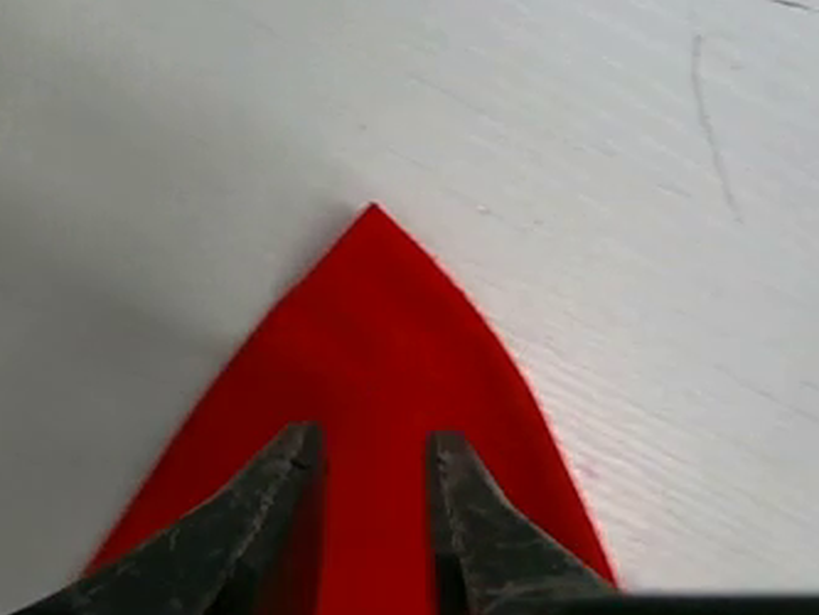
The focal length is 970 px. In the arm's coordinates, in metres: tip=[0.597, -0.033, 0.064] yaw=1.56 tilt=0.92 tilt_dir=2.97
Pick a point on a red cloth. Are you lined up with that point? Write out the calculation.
Red cloth: at (379, 355)
Going straight down, the gripper lands at: (335, 430)
Offset right in the picture: about 0.009 m
Offset up in the picture: about 0.015 m
Picture right, in the arm's axes = (cos(yaw), sin(yaw)) = (cos(1.56), sin(1.56)) = (0.011, 1.000)
Picture up, in the arm's axes = (-sin(yaw), cos(yaw)) = (-1.000, 0.011)
Move = offset right * picture right + offset up * picture up = 0.009 * (0.011, 1.000) + 0.015 * (-1.000, 0.011) = (-0.015, 0.009) m
Target = tip + move = (0.597, -0.033) + (-0.015, 0.009) = (0.582, -0.024) m
Length of the move = sqrt((-0.015)^2 + 0.009^2) = 0.017 m
Lined up (within 0.02 m)? 0.017 < 0.02, so yes
